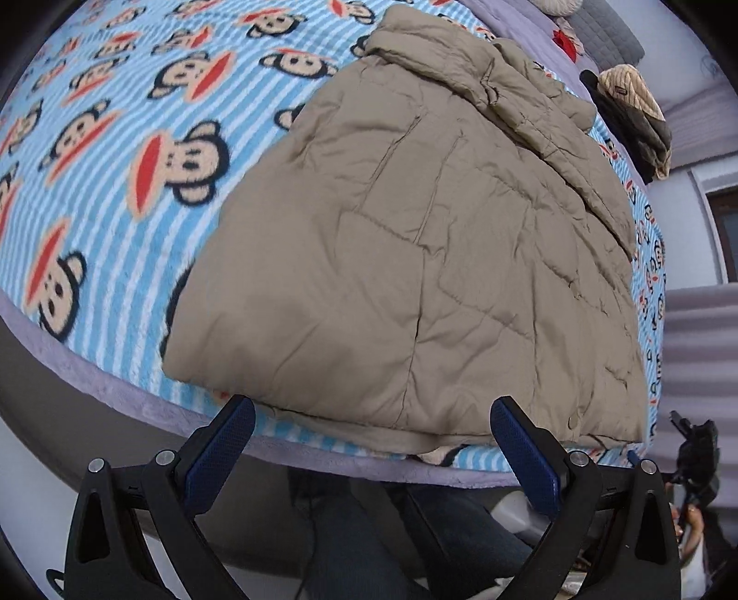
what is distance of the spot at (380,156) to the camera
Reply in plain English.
The depth of the spot at (380,156) is 159 mm.

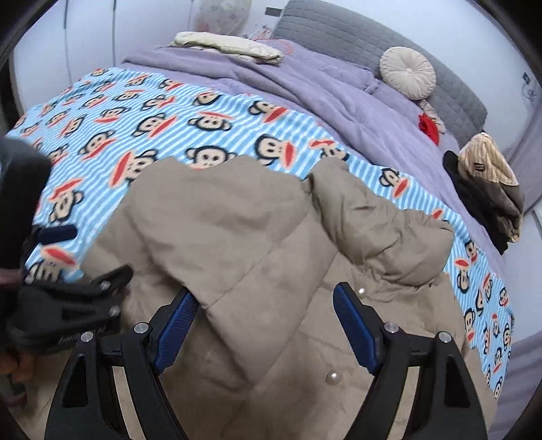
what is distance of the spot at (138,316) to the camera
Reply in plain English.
The depth of the spot at (138,316) is 133 mm.

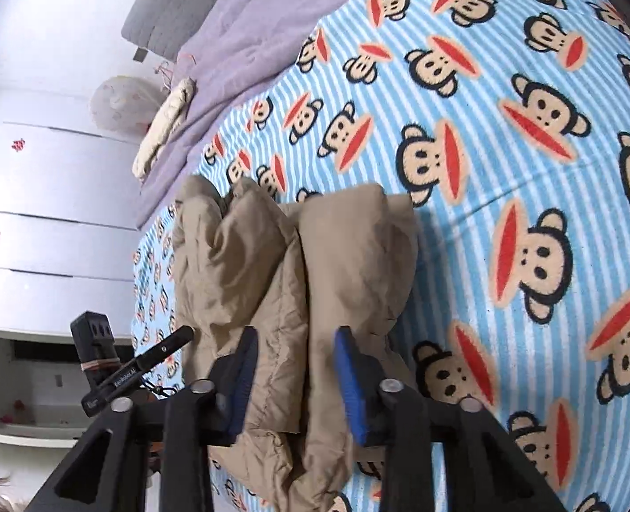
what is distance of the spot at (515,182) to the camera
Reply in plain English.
The depth of the spot at (515,182) is 141 mm.

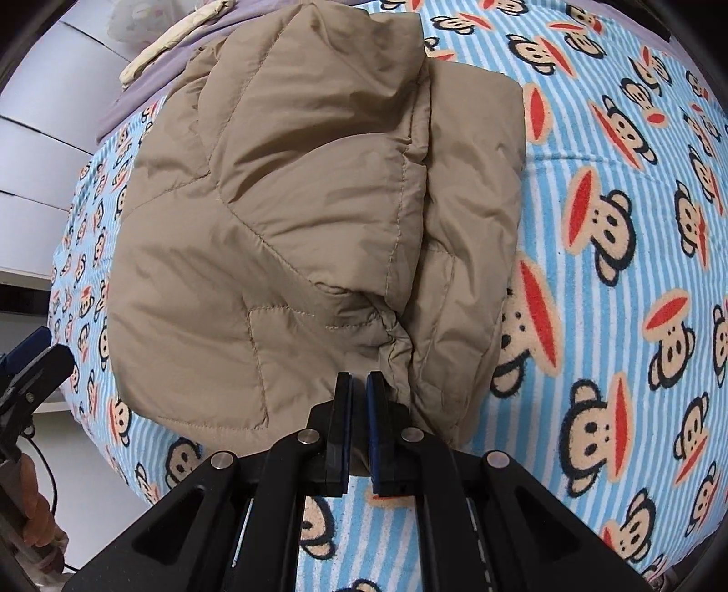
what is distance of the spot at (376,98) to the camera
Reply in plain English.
The depth of the spot at (376,98) is 89 mm.

